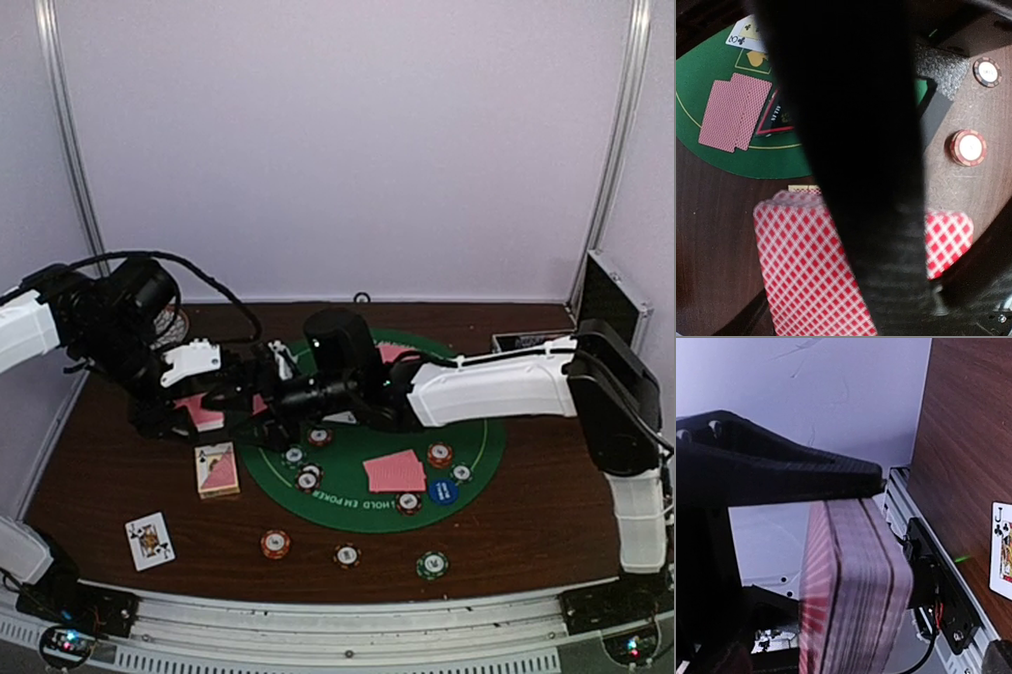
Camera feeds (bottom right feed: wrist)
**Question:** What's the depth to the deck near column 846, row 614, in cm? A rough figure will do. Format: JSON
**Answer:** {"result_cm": 7}

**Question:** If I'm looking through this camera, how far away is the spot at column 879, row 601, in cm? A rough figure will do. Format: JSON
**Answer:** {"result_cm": 7}

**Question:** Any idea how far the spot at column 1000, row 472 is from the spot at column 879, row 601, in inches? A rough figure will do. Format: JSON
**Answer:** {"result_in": 11}

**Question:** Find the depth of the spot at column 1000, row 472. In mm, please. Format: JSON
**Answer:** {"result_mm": 304}

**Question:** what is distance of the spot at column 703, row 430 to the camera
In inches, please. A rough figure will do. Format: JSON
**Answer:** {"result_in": 4}

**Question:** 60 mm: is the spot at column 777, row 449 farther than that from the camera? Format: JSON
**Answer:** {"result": true}

